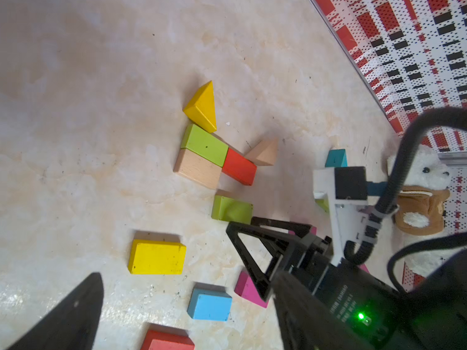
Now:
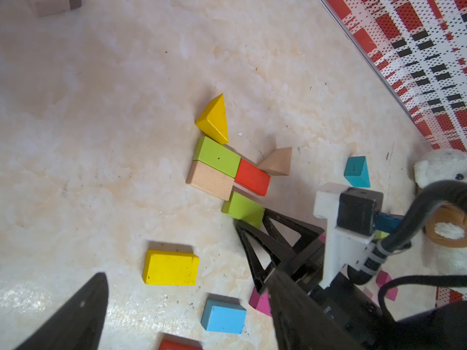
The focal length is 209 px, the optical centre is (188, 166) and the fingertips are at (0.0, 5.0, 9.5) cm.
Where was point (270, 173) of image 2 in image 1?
[257, 163]
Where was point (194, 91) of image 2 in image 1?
[182, 77]
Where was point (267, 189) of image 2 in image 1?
[254, 179]
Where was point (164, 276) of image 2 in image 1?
[150, 266]
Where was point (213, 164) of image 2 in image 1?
[201, 152]
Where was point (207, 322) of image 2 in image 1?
[194, 311]
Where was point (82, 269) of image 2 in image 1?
[64, 260]
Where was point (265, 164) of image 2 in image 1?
[252, 154]
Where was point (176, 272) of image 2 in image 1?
[162, 261]
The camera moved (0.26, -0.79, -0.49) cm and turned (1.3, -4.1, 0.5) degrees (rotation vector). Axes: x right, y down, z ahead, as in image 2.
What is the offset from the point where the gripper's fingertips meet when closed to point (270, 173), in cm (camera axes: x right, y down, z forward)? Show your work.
Same point in image 1: (257, 163)
Lens distortion: small
Without the rotation = (257, 163) rotated by (-1.3, 4.1, -0.5) degrees = (274, 167)
Disparity in y = 167 - 173 = -6 px, too small to triangulate
Depth ≈ 30.5 cm
Right of the camera = (x - centre x) · depth / focal length = (270 - 188) · 30.5 / 209 = 12.0 cm
Down from the camera = (y - centre y) · depth / focal length = (173 - 166) · 30.5 / 209 = 1.0 cm
Offset = (right, down, depth) - fingertips = (12.0, 1.0, 30.5) - (0.0, 5.0, 9.5) = (12.0, -4.0, 21.0) cm
Is that point where the fingertips would close? no
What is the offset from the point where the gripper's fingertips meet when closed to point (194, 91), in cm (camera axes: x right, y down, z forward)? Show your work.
Same point in image 1: (182, 77)
Lens distortion: small
Without the rotation = (182, 77) rotated by (-1.3, 4.1, -0.5) degrees = (196, 83)
Disparity in y = 83 - 91 = -8 px, too small to triangulate
Depth ≈ 26.9 cm
Right of the camera ≈ 0.8 cm
Down from the camera ≈ -9.0 cm
Offset = (right, down, depth) - fingertips = (0.8, -9.0, 26.9) - (0.0, 5.0, 9.5) = (0.8, -14.0, 17.4) cm
Is that point where the fingertips would close? no
